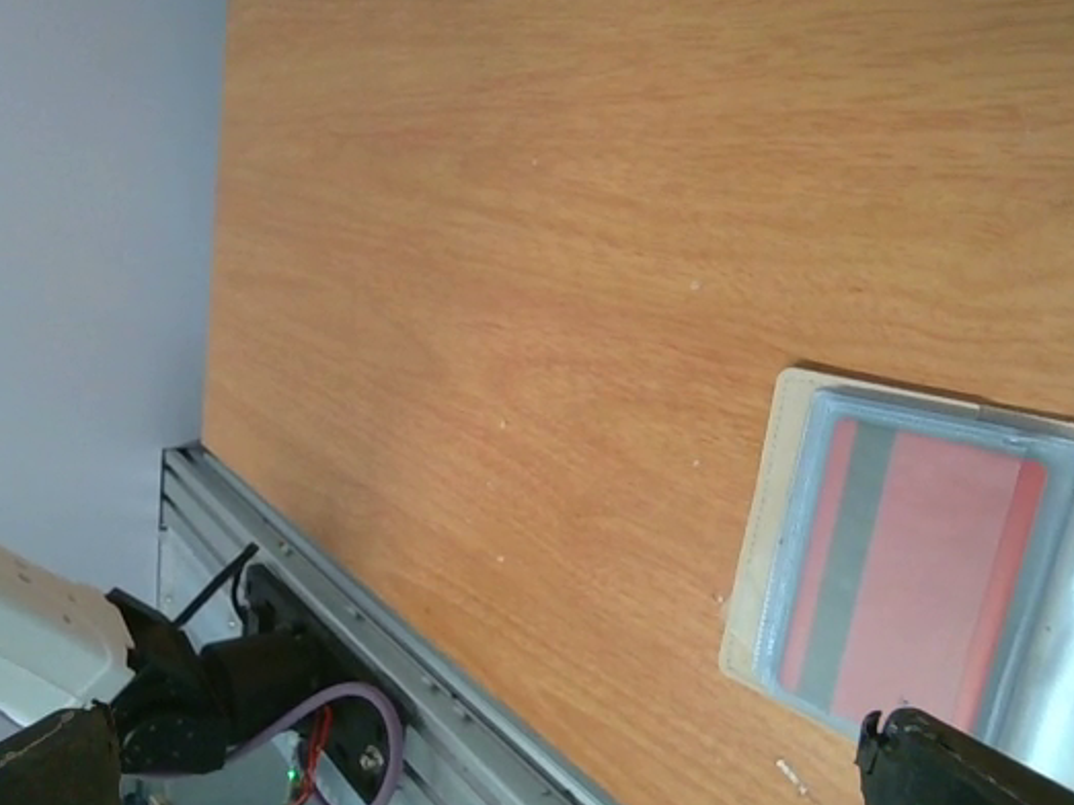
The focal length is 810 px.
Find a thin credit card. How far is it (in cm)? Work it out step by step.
Location: (925, 520)
Edges: (805, 557), (1009, 605)
Span in pixels = √((1009 - 805)² + (605 - 557)²) = 210 px
Real span ≈ 5.4 cm
Distance = focal length · real span / span in pixels = 810 · 5.4 / 210 = 20.8 cm
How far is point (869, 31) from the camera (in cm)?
22.3
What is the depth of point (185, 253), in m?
0.678
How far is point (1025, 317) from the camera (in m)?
0.198
